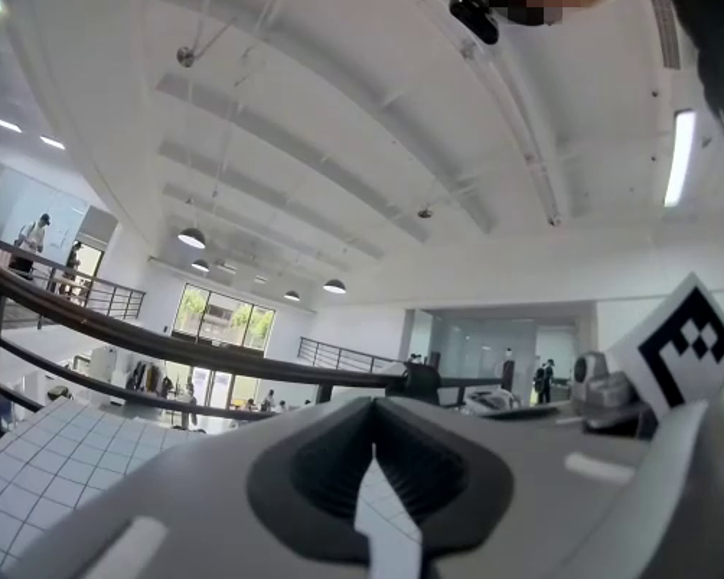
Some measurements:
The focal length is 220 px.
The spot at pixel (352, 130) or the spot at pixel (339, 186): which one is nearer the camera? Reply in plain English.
The spot at pixel (352, 130) is nearer the lens.
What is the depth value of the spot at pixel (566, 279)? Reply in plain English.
Close to 2.74 m.
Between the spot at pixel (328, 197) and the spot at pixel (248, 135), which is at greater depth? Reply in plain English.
The spot at pixel (328, 197), I'd say.
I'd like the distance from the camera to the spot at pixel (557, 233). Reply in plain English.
Roughly 2.96 m from the viewpoint.
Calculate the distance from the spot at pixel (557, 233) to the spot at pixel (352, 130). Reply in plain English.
Looks like 3.73 m.
